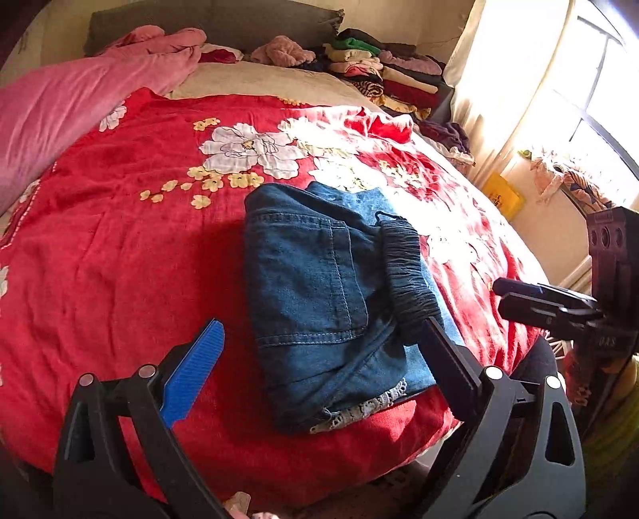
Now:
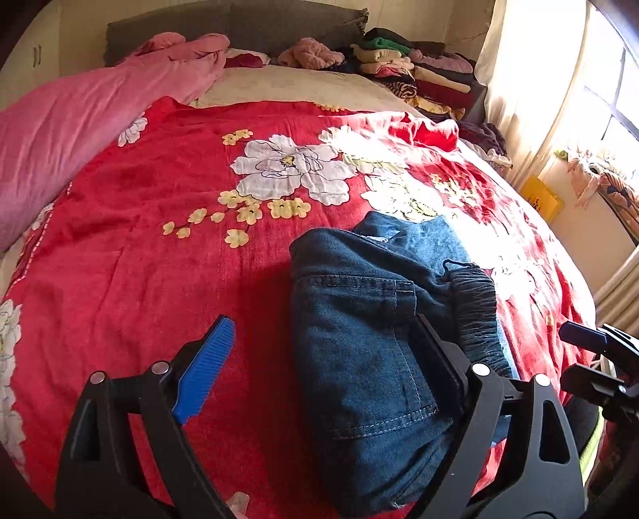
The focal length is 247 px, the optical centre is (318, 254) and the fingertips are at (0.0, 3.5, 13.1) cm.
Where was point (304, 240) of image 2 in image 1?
[255, 193]
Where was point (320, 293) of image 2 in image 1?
[268, 226]
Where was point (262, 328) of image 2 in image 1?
[219, 265]
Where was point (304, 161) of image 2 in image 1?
[262, 145]
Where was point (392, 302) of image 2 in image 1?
[328, 232]
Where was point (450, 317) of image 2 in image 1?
[378, 252]
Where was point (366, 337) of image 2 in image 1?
[304, 261]
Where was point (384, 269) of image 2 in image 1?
[321, 213]
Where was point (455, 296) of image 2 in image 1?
[383, 237]
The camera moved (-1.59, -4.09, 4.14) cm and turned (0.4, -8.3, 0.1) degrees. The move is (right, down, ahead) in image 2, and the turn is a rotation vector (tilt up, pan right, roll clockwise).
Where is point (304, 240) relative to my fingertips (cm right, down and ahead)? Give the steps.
Same point in image 1: (255, 193)
Lens distortion: small
Corrected for the turn = (255, 193) rotated by (-0.4, 8.3, -0.1) degrees = (292, 196)
Parallax in y = 196 − 240 = -44 px
Pixels from centre = 196 − 254 = -58 px
Depth = (focal length × move down − pixels from centre × move ahead) / parallax = (247 × (-4.09) − (-58) × 4.14) / (-44) = (-1010.23 − (-240.12)) / (-44) = -770.11 / (-44) = 17.5 cm
Right of the camera = (x − centre x) × depth / focal length = (304 − 318) × 17.5 / 247 = -1.0 cm
Down from the camera = (y − centre y) × depth / focal length = (240 − 254) × 17.5 / 247 = -1.0 cm
Offset = (right, down, depth) − fingertips = (-1.0, -1.0, 17.5) − (0.0, 3.5, 13.1) = (-1.0, -4.5, 4.4) cm
Would the fingertips close on that exact spot? no
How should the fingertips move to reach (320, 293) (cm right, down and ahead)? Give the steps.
Same point in image 1: (268, 226)
Lens distortion: small
Corrected for the turn = (268, 226) rotated by (-0.4, 8.3, -0.1) degrees = (304, 228)
Parallax in y = 228 − 293 = -65 px
Pixels from centre = 228 − 254 = -26 px
Depth = (focal length × move down − pixels from centre × move ahead) / parallax = (247 × (-4.09) − (-26) × 4.14) / (-65) = (-1010.23 − (-107.64)) / (-65) = -902.59 / (-65) = 13.9 cm
Right of the camera = (x − centre x) × depth / focal length = (320 − 318) × 13.9 / 247 = 0.1 cm
Down from the camera = (y − centre y) × depth / focal length = (293 − 254) × 13.9 / 247 = 2.2 cm
Offset = (right, down, depth) − fingertips = (0.1, 2.2, 13.9) − (0.0, 3.5, 13.1) = (0.1, -1.3, 0.8) cm
Would the fingertips close on that exact spot? maybe
